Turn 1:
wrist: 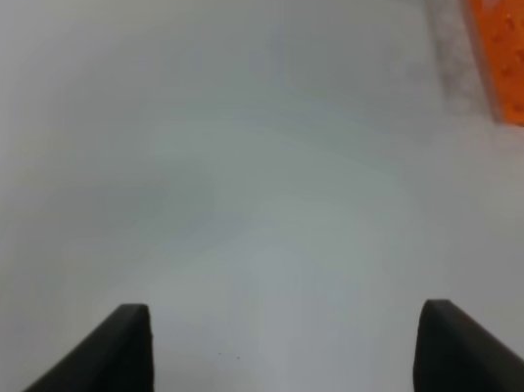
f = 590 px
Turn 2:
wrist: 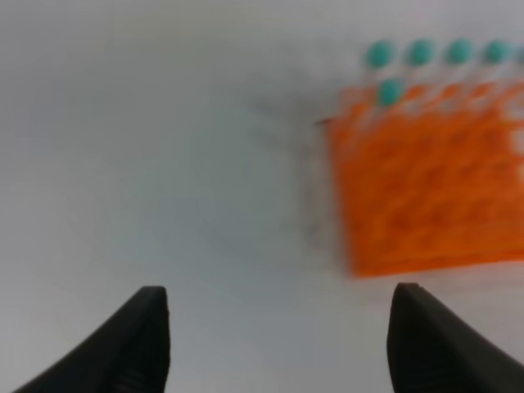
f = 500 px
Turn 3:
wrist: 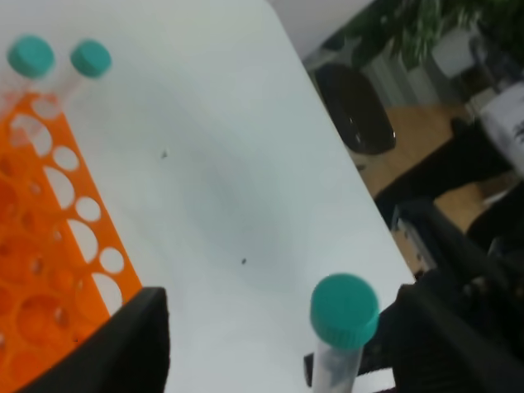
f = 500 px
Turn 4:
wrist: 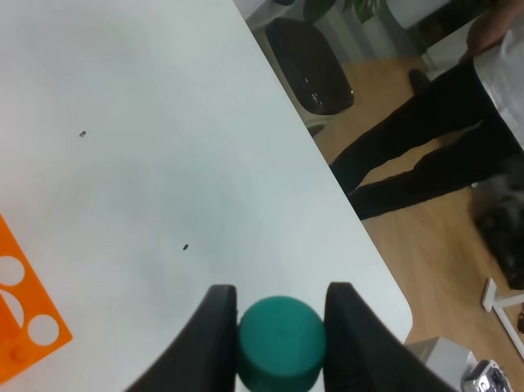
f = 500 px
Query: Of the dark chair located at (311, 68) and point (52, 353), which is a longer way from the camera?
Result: dark chair located at (311, 68)
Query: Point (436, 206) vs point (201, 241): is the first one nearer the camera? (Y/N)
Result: N
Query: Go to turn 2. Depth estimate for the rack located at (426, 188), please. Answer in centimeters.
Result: 47.8
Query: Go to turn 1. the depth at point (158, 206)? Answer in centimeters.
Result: 41.3
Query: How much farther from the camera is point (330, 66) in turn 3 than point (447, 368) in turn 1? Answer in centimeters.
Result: 138.1
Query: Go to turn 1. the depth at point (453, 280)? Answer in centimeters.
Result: 38.8
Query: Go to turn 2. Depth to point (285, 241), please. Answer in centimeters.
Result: 46.4
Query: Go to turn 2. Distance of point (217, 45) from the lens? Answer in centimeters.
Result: 55.0
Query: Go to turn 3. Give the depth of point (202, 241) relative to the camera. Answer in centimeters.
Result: 44.9
